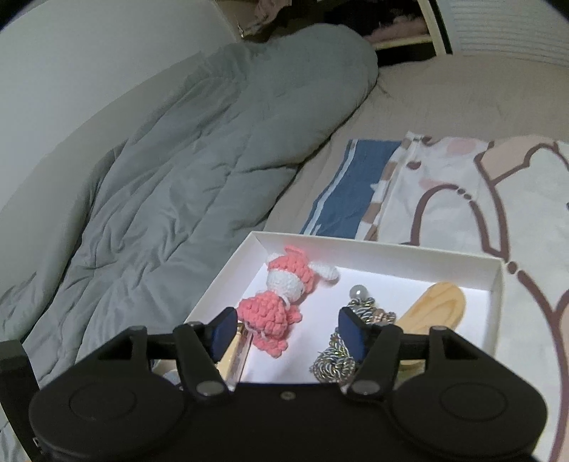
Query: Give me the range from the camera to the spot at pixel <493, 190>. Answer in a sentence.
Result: Seen from the camera, the spot at pixel <493, 190> lies at a depth of 266 millimetres.
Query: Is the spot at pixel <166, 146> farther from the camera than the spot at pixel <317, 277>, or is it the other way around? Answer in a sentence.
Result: Of the spot at pixel <166, 146> and the spot at pixel <317, 277>, the one with the larger depth is the spot at pixel <166, 146>.
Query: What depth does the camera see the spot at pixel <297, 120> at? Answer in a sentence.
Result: The spot at pixel <297, 120> appears at a camera distance of 511 millimetres.
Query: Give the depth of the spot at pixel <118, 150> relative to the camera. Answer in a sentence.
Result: In this image, the depth of the spot at pixel <118, 150> is roughly 585 millimetres.
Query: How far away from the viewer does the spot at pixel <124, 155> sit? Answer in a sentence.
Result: Measured from the camera, the spot at pixel <124, 155> is 541 millimetres away.
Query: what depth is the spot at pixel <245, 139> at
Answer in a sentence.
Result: By my estimate, the spot at pixel <245, 139> is 458 millimetres from the camera.
